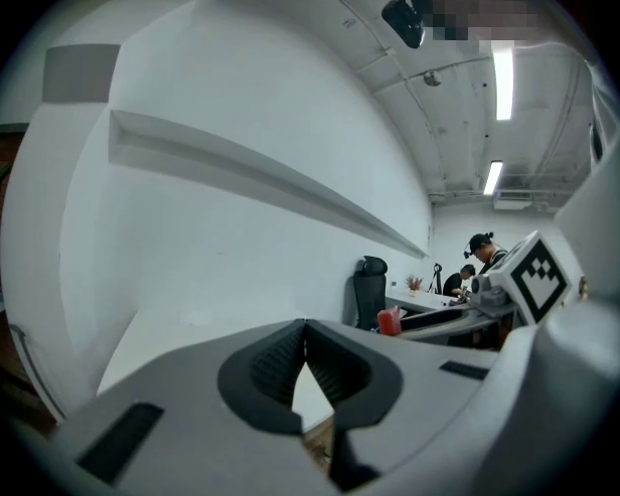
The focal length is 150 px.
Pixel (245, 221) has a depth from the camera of 66.3 centimetres.
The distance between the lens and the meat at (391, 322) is 15.2 centimetres.
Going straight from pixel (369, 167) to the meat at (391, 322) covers 125.9 centimetres.
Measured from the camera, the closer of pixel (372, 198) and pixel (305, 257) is pixel (305, 257).
